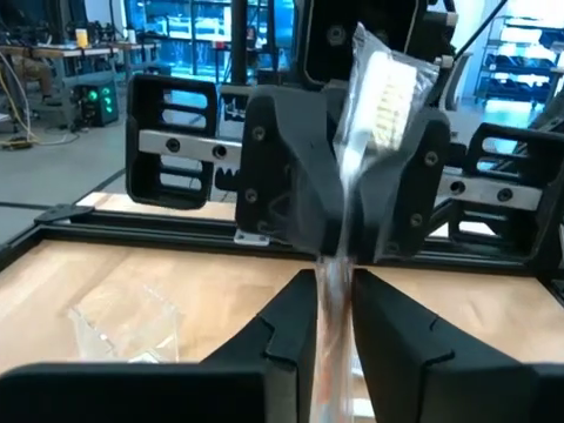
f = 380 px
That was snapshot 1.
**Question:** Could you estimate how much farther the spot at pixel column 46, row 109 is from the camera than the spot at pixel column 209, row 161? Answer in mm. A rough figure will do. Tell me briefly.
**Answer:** Approximately 4196 millimeters.

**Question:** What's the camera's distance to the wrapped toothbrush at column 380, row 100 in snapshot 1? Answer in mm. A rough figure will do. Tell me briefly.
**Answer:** Close to 115 millimeters.

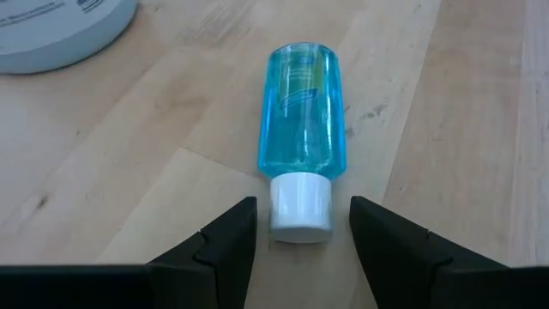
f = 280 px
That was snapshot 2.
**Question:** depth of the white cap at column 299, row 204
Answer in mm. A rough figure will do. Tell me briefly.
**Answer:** 92 millimeters or so.

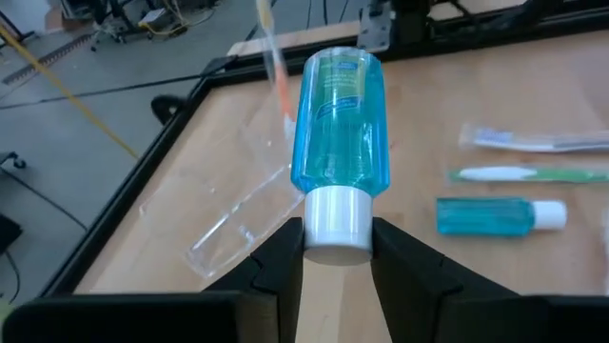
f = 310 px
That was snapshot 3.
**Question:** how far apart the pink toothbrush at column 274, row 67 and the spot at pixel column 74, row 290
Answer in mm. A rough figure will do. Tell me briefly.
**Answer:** About 329 millimeters, straight-line.

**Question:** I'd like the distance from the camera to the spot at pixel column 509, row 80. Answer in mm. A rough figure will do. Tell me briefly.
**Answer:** It's 371 millimeters away.

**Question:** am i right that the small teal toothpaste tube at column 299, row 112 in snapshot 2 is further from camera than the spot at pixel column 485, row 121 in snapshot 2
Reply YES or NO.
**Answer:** NO.

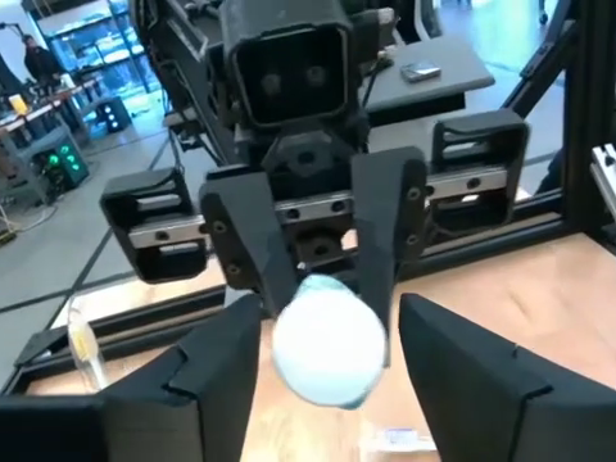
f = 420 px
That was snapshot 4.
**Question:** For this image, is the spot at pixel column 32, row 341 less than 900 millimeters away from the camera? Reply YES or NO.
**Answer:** YES.

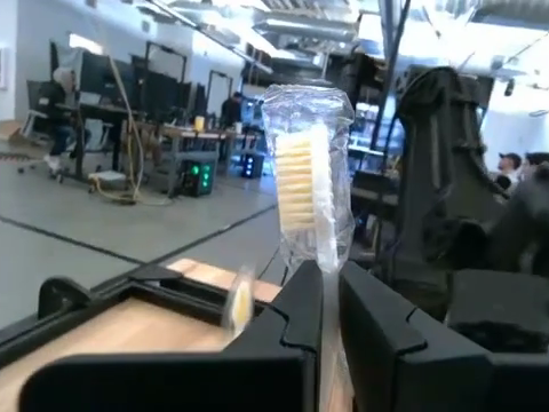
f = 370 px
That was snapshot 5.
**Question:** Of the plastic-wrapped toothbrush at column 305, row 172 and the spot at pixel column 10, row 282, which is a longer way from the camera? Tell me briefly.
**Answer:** The spot at pixel column 10, row 282.

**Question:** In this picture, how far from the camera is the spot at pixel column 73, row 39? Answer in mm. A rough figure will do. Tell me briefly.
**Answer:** About 5199 millimeters.

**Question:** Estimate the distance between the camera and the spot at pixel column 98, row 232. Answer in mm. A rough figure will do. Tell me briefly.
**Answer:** It's roughly 3133 millimeters from the lens.

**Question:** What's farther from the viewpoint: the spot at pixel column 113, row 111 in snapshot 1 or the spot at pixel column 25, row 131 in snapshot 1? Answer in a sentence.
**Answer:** The spot at pixel column 113, row 111 in snapshot 1 is the more distant one.

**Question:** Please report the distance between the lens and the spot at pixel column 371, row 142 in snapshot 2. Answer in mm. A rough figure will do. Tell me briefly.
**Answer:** Close to 126 millimeters.

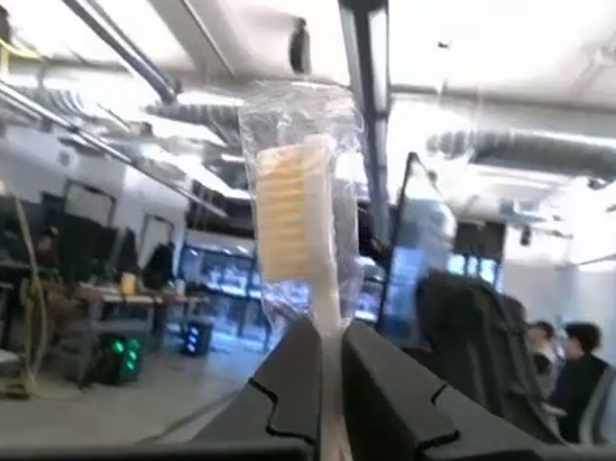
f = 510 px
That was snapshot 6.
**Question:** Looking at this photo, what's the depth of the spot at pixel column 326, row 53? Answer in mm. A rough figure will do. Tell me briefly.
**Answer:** It's 3711 millimeters away.

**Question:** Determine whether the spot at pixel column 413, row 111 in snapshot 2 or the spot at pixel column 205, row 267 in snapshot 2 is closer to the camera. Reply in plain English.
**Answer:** The spot at pixel column 205, row 267 in snapshot 2, I think.

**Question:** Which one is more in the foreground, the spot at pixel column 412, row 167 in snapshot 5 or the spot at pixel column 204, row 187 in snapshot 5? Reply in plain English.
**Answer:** The spot at pixel column 412, row 167 in snapshot 5, I think.

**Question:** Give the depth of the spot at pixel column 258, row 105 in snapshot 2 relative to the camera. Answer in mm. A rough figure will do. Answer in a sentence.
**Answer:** The camera is 140 millimeters from the spot at pixel column 258, row 105 in snapshot 2.

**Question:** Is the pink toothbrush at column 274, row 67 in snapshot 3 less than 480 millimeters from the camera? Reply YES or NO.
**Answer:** YES.

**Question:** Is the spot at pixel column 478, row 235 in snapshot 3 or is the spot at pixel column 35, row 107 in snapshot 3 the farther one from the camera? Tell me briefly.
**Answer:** That's the spot at pixel column 35, row 107 in snapshot 3.

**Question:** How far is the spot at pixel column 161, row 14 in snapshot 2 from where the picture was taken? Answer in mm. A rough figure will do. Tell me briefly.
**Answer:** About 181 millimeters from the camera.

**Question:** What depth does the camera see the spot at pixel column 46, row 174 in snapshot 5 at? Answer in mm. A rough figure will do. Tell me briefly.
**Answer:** 4686 millimeters from the camera.

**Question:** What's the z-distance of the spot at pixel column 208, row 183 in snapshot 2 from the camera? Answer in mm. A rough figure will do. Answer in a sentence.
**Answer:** The spot at pixel column 208, row 183 in snapshot 2 sits about 120 millimeters away.

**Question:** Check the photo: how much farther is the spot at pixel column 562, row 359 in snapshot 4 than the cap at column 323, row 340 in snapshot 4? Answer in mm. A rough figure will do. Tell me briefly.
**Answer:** Looks like 286 millimeters.

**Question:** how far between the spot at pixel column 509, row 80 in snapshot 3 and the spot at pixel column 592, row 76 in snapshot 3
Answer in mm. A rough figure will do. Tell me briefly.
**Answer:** Somewhere around 78 millimeters.

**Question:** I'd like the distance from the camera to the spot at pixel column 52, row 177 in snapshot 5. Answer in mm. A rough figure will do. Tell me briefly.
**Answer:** 4558 millimeters.

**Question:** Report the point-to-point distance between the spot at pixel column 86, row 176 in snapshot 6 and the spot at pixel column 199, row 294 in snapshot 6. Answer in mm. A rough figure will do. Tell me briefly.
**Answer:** roughly 1808 millimeters

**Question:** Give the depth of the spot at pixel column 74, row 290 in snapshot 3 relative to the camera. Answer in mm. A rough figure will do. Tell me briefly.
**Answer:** 337 millimeters or so.

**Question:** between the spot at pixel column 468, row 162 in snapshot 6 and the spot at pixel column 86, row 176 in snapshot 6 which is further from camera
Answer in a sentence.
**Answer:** It would be the spot at pixel column 86, row 176 in snapshot 6.

